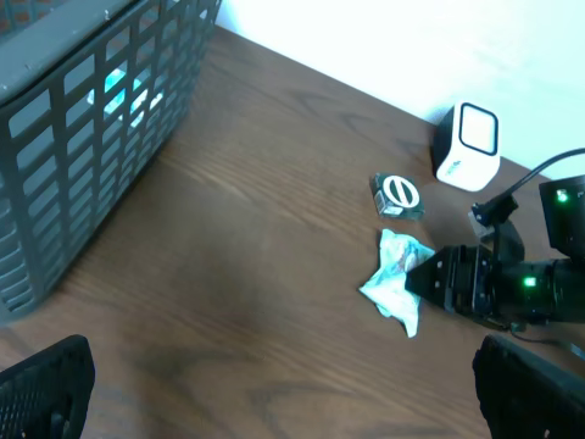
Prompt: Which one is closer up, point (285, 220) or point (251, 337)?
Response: point (251, 337)

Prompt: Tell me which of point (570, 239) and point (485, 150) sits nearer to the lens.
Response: point (570, 239)

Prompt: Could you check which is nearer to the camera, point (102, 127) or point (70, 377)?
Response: point (70, 377)

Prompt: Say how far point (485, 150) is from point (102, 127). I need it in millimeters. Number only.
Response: 563

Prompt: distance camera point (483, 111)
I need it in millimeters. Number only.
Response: 648

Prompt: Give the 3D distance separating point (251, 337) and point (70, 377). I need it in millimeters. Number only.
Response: 317

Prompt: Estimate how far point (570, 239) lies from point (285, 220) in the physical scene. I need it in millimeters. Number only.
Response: 289

